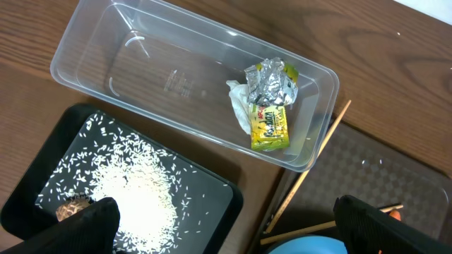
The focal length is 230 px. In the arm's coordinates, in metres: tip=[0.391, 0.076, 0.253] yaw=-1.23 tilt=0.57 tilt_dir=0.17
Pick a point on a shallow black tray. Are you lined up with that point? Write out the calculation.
Shallow black tray: at (25, 219)
Where the gripper would land: (208, 168)
Gap right in the image ≈ -0.249 m
Gap up in the image ≈ -0.072 m
Image right, in the arm's axes = (cos(yaw), sin(yaw)) = (cos(-1.23), sin(-1.23)) = (0.334, -0.942)
Image up, in the arm's axes = (-sin(yaw), cos(yaw)) = (0.942, 0.334)
Move = gap right × image right + gap up × image up = -0.249 × (0.334, -0.942) + (-0.072) × (0.942, 0.334) = (-0.151, 0.211) m
Goal = tip + move = (0.391, 0.076) + (-0.151, 0.211) = (0.240, 0.287) m
Distance to move = √((-0.151)² + 0.211²) = 0.259 m
Lined up (within 0.02 m)? 0.259 ≥ 0.02, so no
